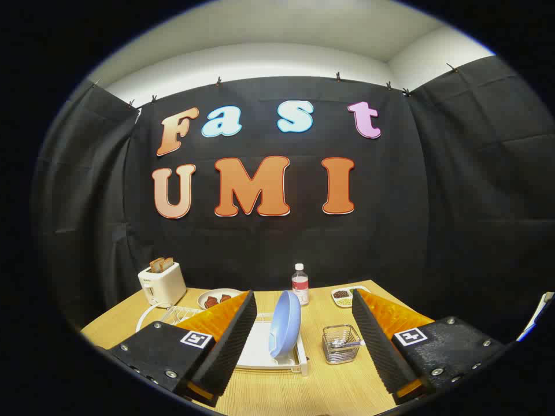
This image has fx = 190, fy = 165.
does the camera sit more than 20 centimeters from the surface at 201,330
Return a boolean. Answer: False
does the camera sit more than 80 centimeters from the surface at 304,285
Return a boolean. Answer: False
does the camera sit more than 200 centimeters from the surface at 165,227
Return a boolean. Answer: False
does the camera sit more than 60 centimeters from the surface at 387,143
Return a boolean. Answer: True
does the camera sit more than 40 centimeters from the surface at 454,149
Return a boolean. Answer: True
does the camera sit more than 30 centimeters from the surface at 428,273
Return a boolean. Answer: True
